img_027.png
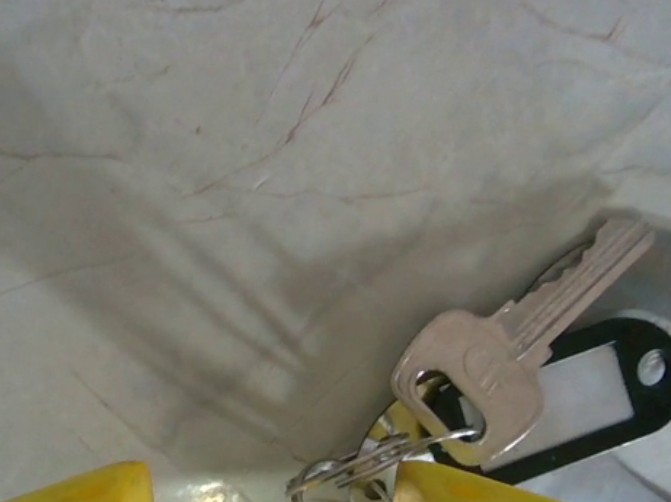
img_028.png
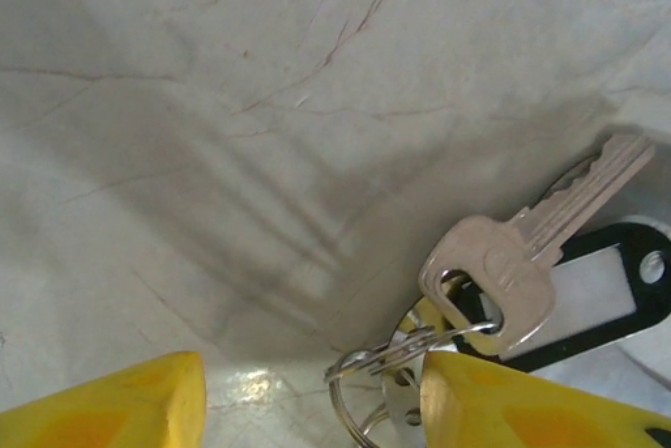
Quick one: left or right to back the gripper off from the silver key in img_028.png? left
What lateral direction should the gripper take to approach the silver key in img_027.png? right
